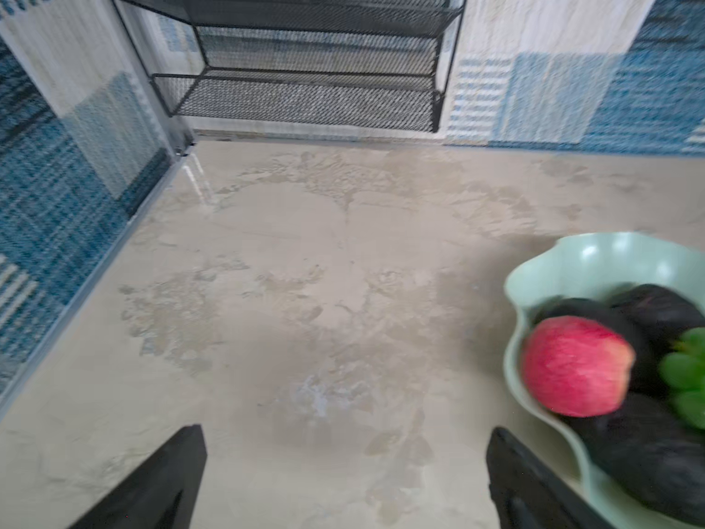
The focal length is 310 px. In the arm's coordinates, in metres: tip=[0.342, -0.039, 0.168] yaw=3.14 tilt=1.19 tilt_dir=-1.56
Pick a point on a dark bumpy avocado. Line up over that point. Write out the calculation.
Dark bumpy avocado: pixel (670, 465)
Where the gripper would land: (350, 511)
Error right in the image ≈ 0.179 m
Error up in the image ≈ 0.011 m
Image right, in the arm's axes = (cos(yaw), sin(yaw)) = (cos(3.14), sin(3.14)) = (-1.000, 0.002)
Image up, in the arm's axes = (-sin(yaw), cos(yaw)) = (-0.002, -1.000)
Move = error right × image right + error up × image up = 0.179 × (-1.000, 0.002) + 0.011 × (-0.002, -1.000) = (-0.179, -0.011) m
Target = tip + move = (0.342, -0.039) + (-0.179, -0.011) = (0.163, -0.050) m
Length of the move = √((-0.179)² + (-0.011)²) = 0.179 m
Already lined up (within 0.02 m)? 0.179 ≥ 0.02, so no
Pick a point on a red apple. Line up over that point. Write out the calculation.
Red apple: pixel (577, 356)
Where the gripper would land: (350, 511)
Error right in the image ≈ 0.132 m
Error up in the image ≈ 0.055 m
Image right, in the arm's axes = (cos(yaw), sin(yaw)) = (cos(3.14), sin(3.14)) = (-1.000, 0.002)
Image up, in the arm's axes = (-sin(yaw), cos(yaw)) = (-0.002, -1.000)
Move = error right × image right + error up × image up = 0.132 × (-1.000, 0.002) + 0.055 × (-0.002, -1.000) = (-0.132, -0.055) m
Target = tip + move = (0.342, -0.039) + (-0.132, -0.055) = (0.210, -0.094) m
Length of the move = √((-0.132)² + (-0.055)²) = 0.143 m
Already lined up (within 0.02 m)? 0.143 ≥ 0.02, so no
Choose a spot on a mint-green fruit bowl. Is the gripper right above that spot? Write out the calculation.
Mint-green fruit bowl: pixel (593, 264)
Where the gripper would land: (350, 511)
Error right in the image ≈ 0.213 m
Error up in the image ≈ 0.151 m
Image right, in the arm's axes = (cos(yaw), sin(yaw)) = (cos(3.14), sin(3.14)) = (-1.000, 0.002)
Image up, in the arm's axes = (-sin(yaw), cos(yaw)) = (-0.002, -1.000)
Move = error right × image right + error up × image up = 0.213 × (-1.000, 0.002) + 0.151 × (-0.002, -1.000) = (-0.213, -0.151) m
Target = tip + move = (0.342, -0.039) + (-0.213, -0.151) = (0.129, -0.190) m
Length of the move = √((-0.213)² + (-0.151)²) = 0.261 m
Lined up (within 0.02 m)? 0.261 ≥ 0.02, so no
